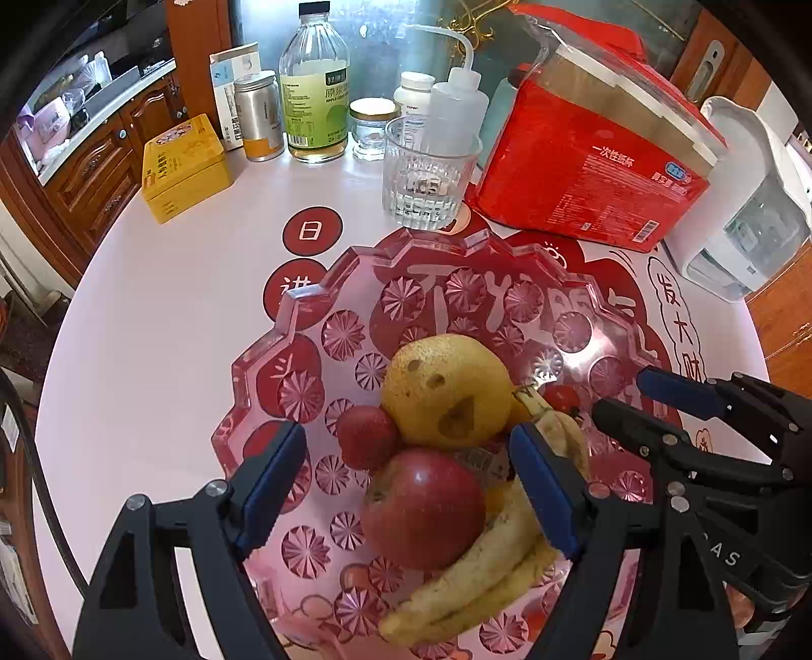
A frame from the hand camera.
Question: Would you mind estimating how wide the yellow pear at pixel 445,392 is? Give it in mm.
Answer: 66 mm

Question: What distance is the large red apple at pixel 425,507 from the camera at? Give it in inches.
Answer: 4.7 in

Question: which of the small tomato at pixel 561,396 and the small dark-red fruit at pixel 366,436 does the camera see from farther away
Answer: The small tomato

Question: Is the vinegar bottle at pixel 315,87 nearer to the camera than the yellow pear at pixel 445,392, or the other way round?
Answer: The yellow pear

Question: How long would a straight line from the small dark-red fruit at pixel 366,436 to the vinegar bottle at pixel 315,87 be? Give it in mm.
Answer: 310 mm

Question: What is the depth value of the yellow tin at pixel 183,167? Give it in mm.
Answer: 232 mm

